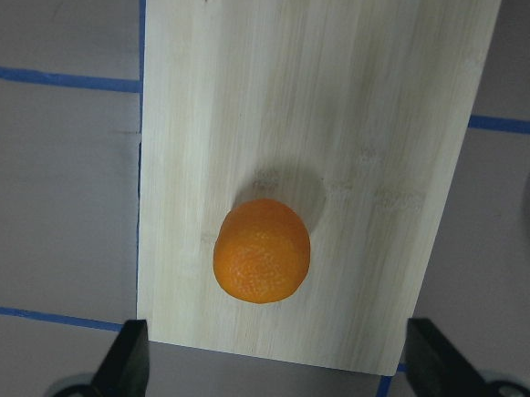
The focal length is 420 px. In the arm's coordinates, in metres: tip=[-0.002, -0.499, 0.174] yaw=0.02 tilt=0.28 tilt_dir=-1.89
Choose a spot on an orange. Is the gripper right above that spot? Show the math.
Orange: at (262, 249)
Spot straight below the gripper: (277, 178)
Gap right in the image: about -0.008 m
Gap up in the image: about -0.023 m
Image right, in the arm's axes = (cos(yaw), sin(yaw)) = (cos(0.02), sin(0.02)) = (1.000, 0.020)
Image up, in the arm's axes = (-sin(yaw), cos(yaw)) = (-0.020, 1.000)
Move = gap right * image right + gap up * image up = -0.008 * (1.000, 0.020) + (-0.023) * (-0.020, 1.000) = (-0.008, -0.023) m
Goal = tip + move = (-0.002, -0.499) + (-0.008, -0.023) = (-0.010, -0.522) m
Length of the move = sqrt((-0.008)^2 + (-0.023)^2) = 0.024 m
Lined up (within 0.02 m)? 0.024 >= 0.02, so no
